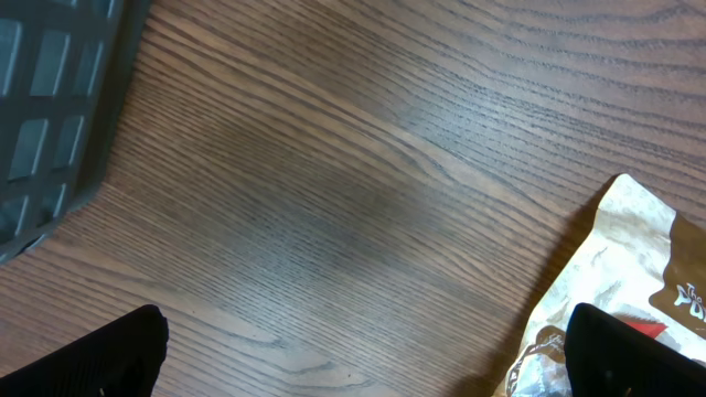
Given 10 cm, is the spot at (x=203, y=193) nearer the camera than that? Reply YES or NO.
NO
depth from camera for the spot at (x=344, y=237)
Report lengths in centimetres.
Approximately 22 cm.
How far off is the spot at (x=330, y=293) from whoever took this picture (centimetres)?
It's about 23 cm away.
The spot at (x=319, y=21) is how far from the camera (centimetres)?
Depth: 19 cm.
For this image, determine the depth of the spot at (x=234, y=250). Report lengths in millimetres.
Around 228 mm.
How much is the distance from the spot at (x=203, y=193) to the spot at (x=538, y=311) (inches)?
Looks like 8 in.
